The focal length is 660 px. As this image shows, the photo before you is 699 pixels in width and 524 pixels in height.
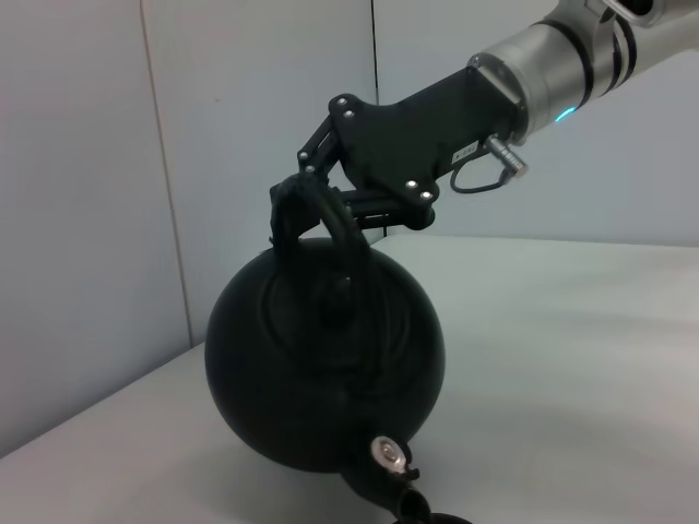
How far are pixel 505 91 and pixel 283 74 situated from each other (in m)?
0.42

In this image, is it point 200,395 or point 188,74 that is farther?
point 188,74

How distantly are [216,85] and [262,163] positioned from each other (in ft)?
0.33

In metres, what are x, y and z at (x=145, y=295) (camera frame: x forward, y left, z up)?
(0.566, 0.166, -0.026)

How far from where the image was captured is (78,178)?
0.50 metres

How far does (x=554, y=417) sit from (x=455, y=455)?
7.8cm

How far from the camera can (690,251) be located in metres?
0.76

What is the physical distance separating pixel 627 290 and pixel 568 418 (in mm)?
268

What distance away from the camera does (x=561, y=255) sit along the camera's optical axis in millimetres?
786

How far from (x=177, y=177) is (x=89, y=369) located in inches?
7.07

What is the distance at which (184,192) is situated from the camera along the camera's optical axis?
23.46 inches

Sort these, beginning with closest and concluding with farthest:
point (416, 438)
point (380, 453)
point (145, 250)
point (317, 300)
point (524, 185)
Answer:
point (380, 453)
point (317, 300)
point (416, 438)
point (145, 250)
point (524, 185)

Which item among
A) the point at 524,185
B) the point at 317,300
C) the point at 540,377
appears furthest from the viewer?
the point at 524,185

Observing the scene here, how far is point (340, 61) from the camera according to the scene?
817 mm

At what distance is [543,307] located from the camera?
0.63 metres

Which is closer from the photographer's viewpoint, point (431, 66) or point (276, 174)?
point (276, 174)

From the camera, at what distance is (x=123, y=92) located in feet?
1.74

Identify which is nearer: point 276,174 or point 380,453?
point 380,453

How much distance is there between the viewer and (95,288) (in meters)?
0.52

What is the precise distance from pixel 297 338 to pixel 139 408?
0.25m

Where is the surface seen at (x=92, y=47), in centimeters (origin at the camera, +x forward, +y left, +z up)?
(50.0, 18.6, 16.2)

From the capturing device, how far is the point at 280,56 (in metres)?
0.71

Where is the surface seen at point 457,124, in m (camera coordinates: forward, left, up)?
(0.332, -0.057, 0.069)
